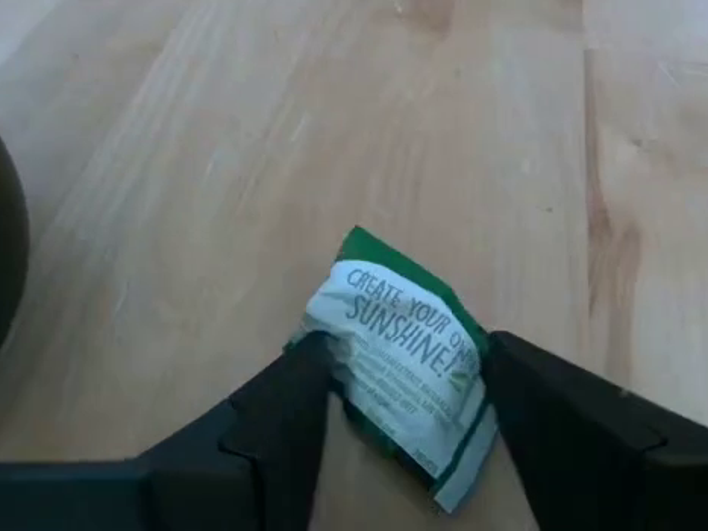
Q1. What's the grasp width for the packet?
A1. About 33 mm

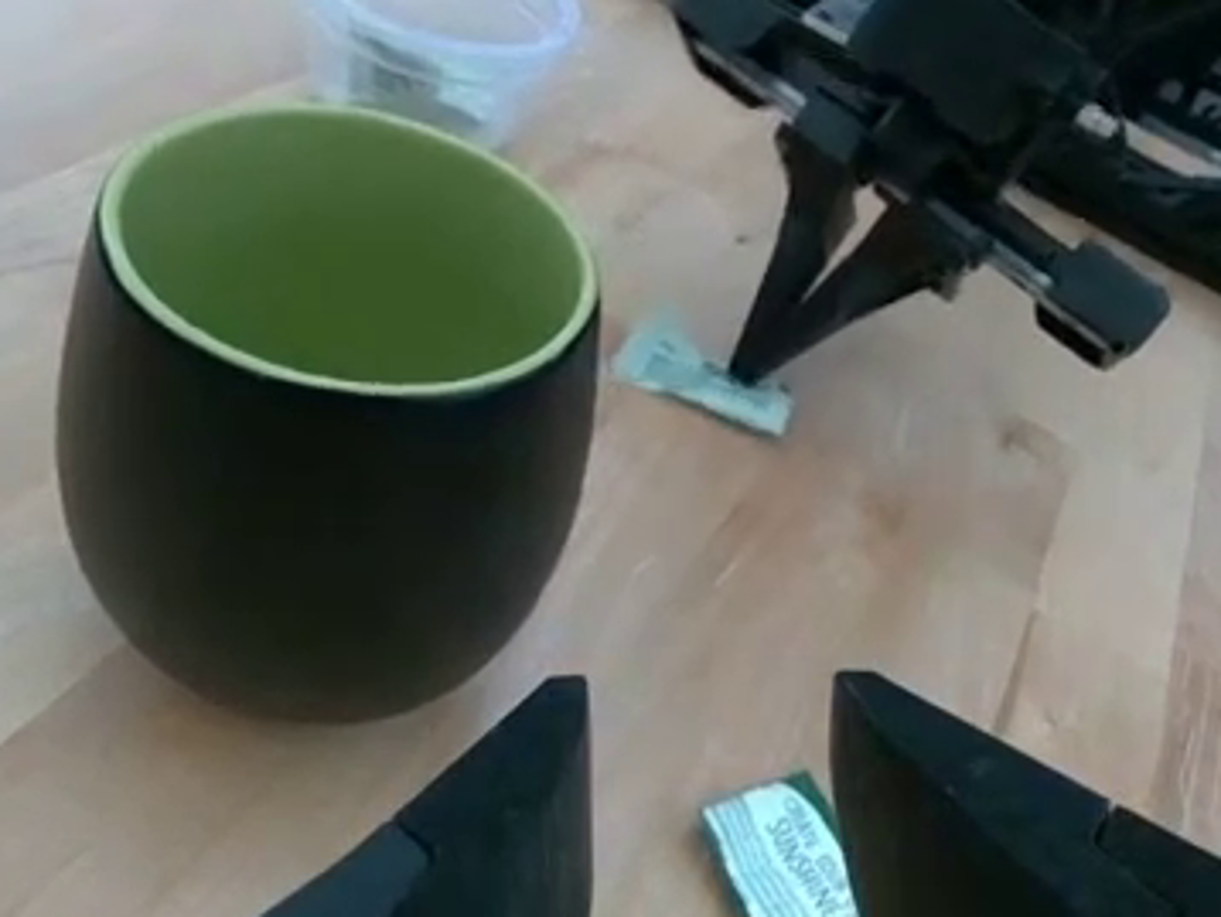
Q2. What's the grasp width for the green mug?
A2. About 91 mm

